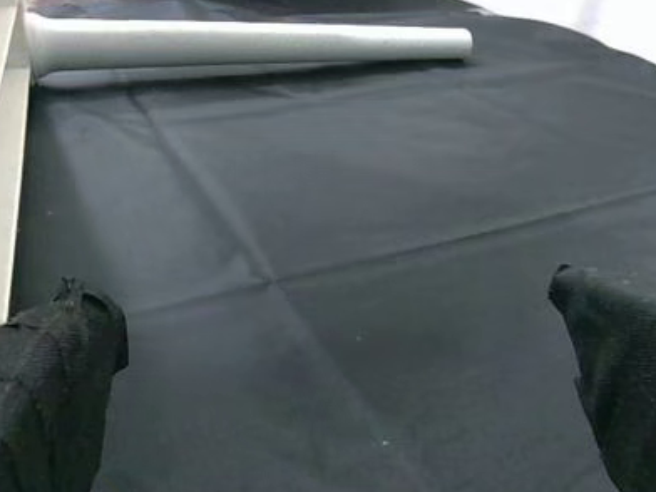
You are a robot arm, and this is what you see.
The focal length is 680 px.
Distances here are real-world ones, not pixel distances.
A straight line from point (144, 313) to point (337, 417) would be 10 centimetres long.
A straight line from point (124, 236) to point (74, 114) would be 18 centimetres long.
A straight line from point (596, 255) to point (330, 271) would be 15 centimetres long.
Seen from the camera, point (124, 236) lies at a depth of 36 centimetres.
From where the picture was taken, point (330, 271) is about 34 centimetres away.
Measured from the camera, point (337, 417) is 26 centimetres away.
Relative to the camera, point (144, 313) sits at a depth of 31 centimetres.
